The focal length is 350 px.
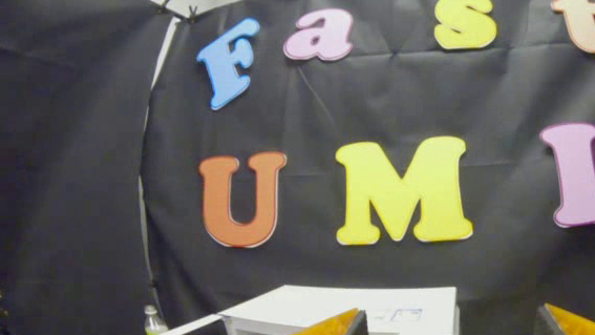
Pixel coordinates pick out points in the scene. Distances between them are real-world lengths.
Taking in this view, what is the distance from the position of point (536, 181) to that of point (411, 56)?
53.9 centimetres

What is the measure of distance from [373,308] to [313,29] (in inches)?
37.31

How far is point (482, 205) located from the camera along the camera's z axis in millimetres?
738

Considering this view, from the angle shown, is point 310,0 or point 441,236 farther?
point 310,0

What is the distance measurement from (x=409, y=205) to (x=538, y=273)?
0.395 m

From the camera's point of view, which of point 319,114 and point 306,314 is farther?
point 319,114

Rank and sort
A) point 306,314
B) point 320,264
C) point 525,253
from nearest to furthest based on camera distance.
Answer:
point 306,314 → point 525,253 → point 320,264

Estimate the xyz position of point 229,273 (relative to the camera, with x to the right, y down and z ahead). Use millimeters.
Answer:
(-230, 347, 978)

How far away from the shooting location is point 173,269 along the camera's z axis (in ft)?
3.530

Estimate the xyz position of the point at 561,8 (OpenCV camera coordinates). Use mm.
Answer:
(751, -605, 707)

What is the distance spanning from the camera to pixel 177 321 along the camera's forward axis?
1.047 m

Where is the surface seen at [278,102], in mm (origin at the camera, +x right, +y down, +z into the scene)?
(-68, -224, 1040)

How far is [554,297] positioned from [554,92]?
0.644m

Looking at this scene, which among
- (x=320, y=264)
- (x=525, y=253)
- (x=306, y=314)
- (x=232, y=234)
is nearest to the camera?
(x=306, y=314)

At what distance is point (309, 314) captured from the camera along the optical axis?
0.546 meters

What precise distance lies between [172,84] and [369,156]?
84.2 cm

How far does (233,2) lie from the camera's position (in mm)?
1239

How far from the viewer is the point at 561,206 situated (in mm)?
629

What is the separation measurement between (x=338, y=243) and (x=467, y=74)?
25.05 inches

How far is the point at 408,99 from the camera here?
0.879 m

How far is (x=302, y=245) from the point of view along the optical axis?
91.0 cm

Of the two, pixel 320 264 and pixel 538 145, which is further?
pixel 320 264

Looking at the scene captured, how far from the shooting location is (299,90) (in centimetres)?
101.8
